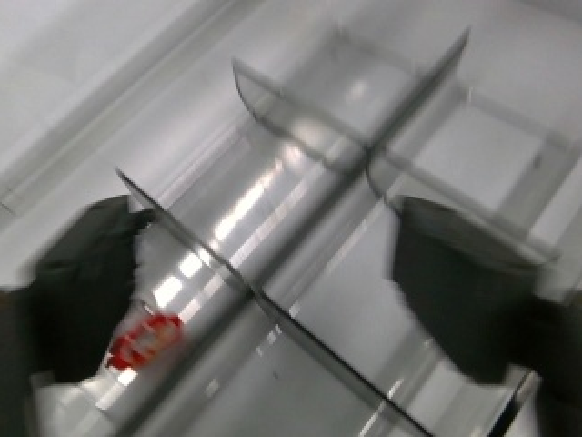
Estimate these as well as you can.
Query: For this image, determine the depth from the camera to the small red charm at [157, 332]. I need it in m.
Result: Its depth is about 0.123 m.
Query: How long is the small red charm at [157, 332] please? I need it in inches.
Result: around 1.0 in
